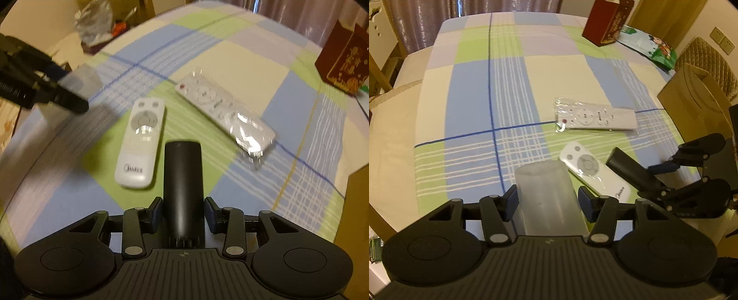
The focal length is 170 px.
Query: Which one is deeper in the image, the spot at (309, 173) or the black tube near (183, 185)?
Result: The spot at (309, 173).
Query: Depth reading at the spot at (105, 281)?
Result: Roughly 0.039 metres.
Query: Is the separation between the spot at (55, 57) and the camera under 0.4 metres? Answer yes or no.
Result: No.
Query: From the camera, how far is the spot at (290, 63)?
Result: Roughly 0.258 metres.
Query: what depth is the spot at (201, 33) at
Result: Roughly 0.290 metres.
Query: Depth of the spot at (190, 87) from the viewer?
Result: Roughly 0.213 metres.
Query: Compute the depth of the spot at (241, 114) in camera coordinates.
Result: Roughly 0.183 metres.
